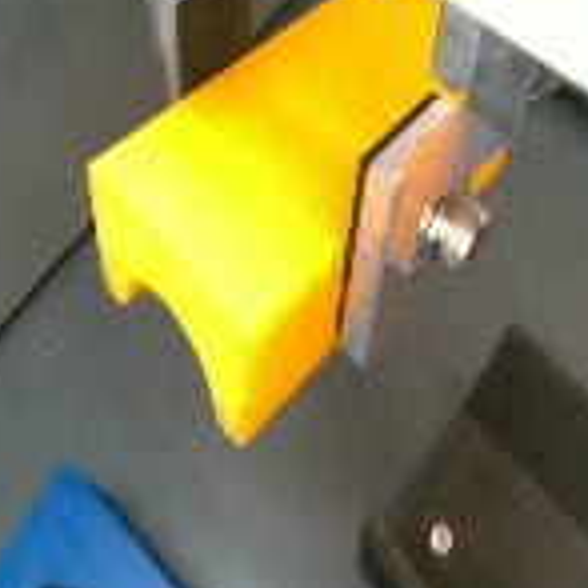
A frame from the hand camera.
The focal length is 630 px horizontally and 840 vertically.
1. How much depth separates the surface at (382, 198) from the surface at (138, 566), in centimeters?
14.2cm.
2. Based on this photo, what's the distance between the surface at (310, 574) and the surface at (138, 566), in centimeters?
8.5cm.
3. What distance separates the surface at (422, 198) from the surface at (382, 198), in centimeters?
0.9cm.
4. How far does the camera sit from the surface at (202, 558), in centimeters?
29.8cm.
5. How far from the surface at (202, 558) is the surface at (346, 446), in centimeters?
8.2cm.
6. Measure how much further back the surface at (346, 446) is relative to the surface at (422, 198). I need it in centimeters.
19.9cm.
